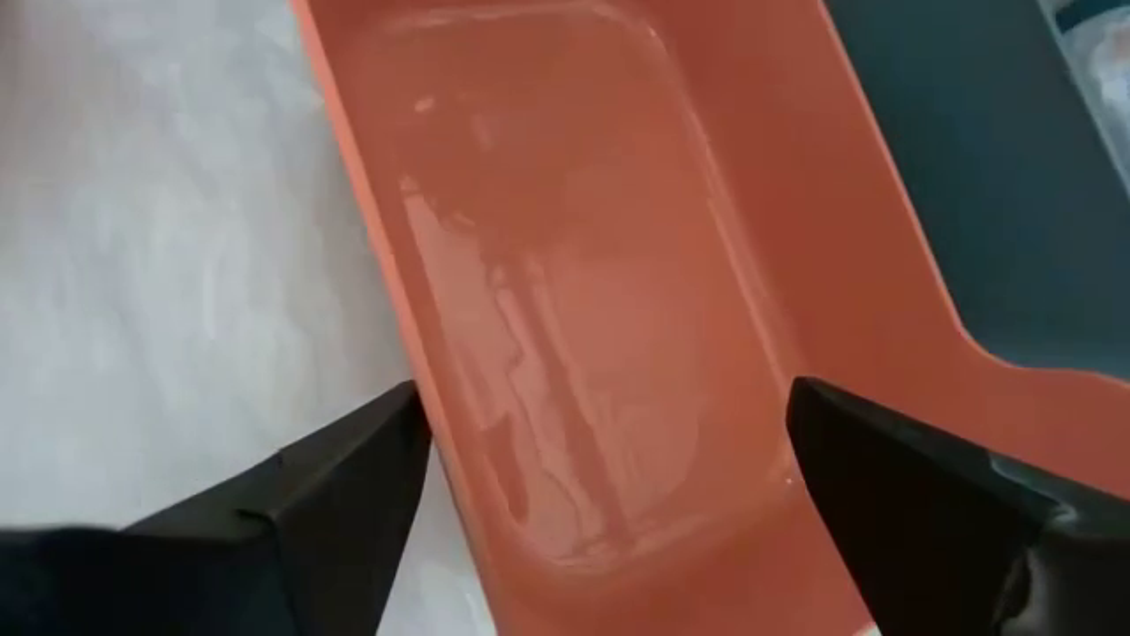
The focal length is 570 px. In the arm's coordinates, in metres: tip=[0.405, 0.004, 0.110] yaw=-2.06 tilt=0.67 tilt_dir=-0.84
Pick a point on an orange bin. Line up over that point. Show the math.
Orange bin: at (583, 283)
Where the gripper would land: (515, 443)
Gap right in the picture ≈ 0.025 m
Gap up in the picture ≈ 0.062 m
Picture right, in the arm's axes = (cos(yaw), sin(yaw)) = (cos(-2.06), sin(-2.06)) = (-0.470, -0.883)
Picture up, in the arm's axes = (-sin(yaw), cos(yaw)) = (0.883, -0.470)
Move = gap right * picture right + gap up * picture up = 0.025 * (-0.470, -0.883) + 0.062 * (0.883, -0.470) = (0.043, -0.051) m
New position = tip + move = (0.405, 0.004) + (0.043, -0.051) = (0.448, -0.047) m
Length of the move = sqrt(0.043^2 + (-0.051)^2) = 0.067 m
Lined up to begin with (within 0.02 m)? 0.067 >= 0.02, so no
